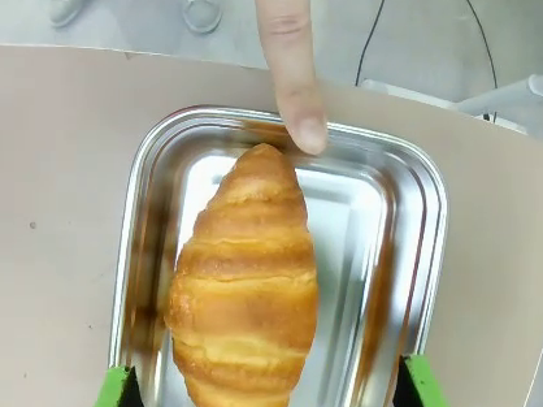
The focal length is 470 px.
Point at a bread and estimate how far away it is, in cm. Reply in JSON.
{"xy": [240, 317], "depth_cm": 18.7}
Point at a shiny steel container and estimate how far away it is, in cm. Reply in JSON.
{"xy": [374, 191], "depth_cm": 22.6}
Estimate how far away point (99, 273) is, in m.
0.234
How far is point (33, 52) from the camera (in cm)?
22.1
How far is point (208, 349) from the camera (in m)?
0.191
